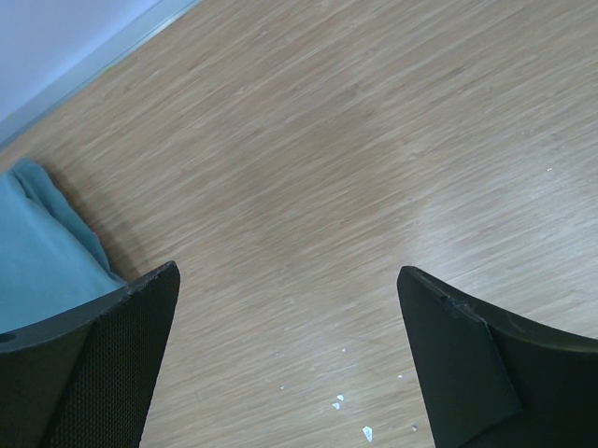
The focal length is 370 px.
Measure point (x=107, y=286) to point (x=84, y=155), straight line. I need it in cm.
16.4

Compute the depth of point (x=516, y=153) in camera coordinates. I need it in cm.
32.0

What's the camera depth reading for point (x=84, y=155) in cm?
42.5

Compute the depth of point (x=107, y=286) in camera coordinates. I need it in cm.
37.0

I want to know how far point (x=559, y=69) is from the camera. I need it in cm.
30.6

